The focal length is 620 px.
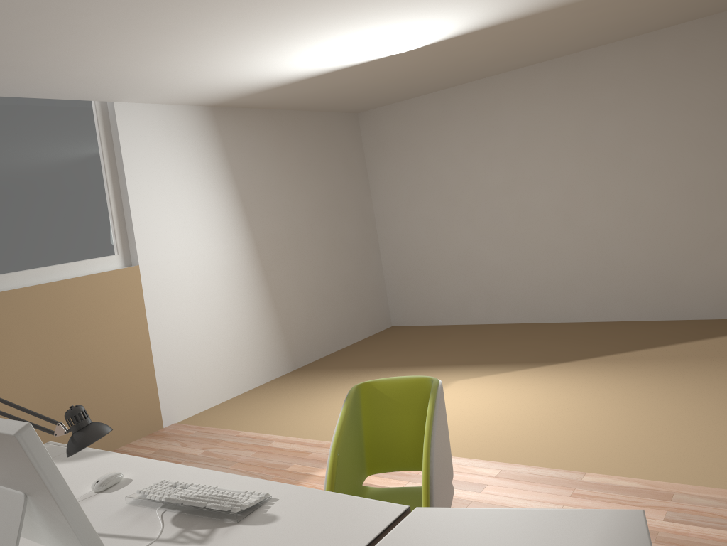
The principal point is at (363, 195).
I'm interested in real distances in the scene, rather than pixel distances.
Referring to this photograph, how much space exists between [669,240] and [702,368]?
1666mm

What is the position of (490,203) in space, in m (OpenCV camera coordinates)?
(1.36, 0.09, 6.73)

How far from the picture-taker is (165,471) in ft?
6.92

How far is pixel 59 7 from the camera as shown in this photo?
295 centimetres

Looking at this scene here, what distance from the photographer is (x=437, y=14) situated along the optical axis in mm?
4052

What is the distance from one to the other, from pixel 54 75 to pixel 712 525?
4.25 metres

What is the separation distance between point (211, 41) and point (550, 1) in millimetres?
2237

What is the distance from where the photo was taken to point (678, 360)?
4591 mm

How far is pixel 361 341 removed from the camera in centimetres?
701

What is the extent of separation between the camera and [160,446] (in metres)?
4.52

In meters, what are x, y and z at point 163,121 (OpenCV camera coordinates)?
(-1.72, -0.63, 5.36)

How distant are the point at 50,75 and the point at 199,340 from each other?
2.50m

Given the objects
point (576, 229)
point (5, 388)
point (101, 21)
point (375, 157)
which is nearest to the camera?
point (101, 21)

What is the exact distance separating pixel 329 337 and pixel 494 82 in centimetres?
322

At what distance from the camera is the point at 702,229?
555 cm

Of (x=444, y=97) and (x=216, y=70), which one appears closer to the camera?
(x=216, y=70)

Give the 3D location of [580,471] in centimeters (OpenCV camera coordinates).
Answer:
(108, 137, 311)

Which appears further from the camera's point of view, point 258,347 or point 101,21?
point 258,347

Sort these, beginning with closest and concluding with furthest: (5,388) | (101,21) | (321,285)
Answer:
(101,21) < (5,388) < (321,285)

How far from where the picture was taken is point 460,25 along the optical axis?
4.42 metres

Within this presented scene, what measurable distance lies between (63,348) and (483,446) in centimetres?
295

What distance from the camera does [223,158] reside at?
5.85 metres
